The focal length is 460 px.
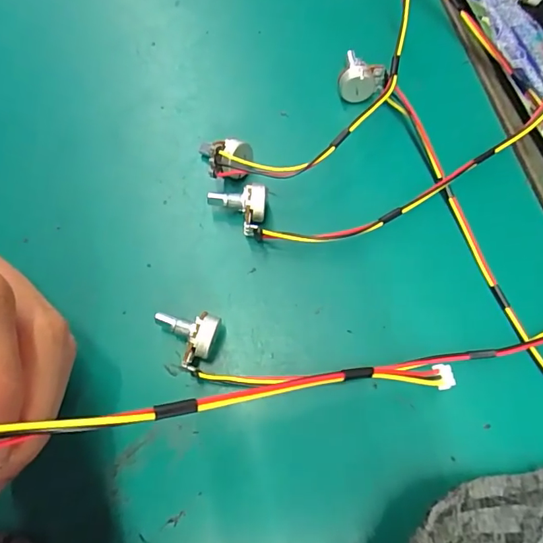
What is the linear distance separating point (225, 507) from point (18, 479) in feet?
0.25

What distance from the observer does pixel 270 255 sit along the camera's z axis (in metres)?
0.20

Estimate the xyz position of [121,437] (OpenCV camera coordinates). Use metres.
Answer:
(-0.056, 0.062, 0.174)

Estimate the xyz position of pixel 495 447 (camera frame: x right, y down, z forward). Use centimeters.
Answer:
(8.2, 6.4, 17.2)

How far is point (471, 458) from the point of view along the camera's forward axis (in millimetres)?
170

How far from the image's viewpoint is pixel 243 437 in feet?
0.57

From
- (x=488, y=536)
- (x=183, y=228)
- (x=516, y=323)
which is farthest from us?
(x=183, y=228)

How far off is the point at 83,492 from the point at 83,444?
16 millimetres

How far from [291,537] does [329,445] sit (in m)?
0.03

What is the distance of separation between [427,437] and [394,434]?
0.039 ft

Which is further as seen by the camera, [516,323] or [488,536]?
[516,323]

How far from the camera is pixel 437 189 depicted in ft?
0.64

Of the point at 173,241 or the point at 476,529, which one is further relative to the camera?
the point at 173,241

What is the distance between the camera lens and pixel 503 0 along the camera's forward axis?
0.23 meters

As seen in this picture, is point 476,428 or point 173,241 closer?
point 476,428

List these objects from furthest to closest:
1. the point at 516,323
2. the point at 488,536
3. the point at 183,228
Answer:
1. the point at 183,228
2. the point at 516,323
3. the point at 488,536

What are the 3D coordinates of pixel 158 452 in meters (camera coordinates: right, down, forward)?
(-0.042, 0.067, 0.172)

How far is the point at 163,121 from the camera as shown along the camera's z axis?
0.722ft

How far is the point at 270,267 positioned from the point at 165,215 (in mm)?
53

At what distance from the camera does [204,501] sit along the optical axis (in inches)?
6.58

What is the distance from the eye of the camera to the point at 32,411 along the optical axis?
0.13 meters

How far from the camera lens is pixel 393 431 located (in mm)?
174

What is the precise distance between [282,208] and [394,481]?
118mm
